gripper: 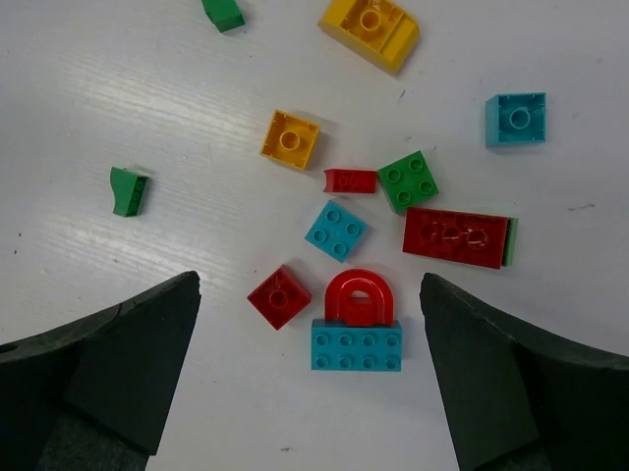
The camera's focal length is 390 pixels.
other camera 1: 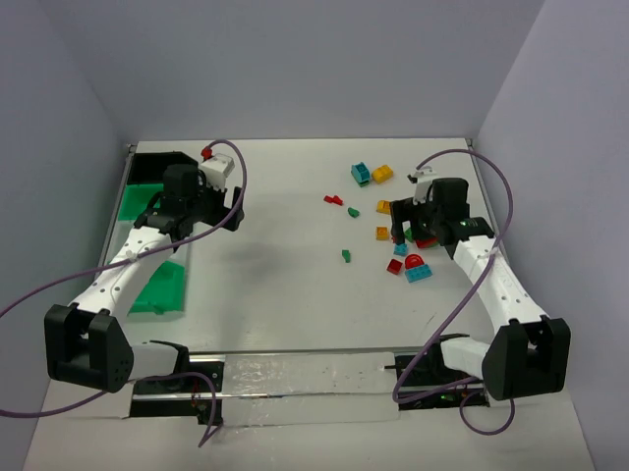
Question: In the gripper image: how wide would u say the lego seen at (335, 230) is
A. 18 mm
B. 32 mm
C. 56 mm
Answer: B

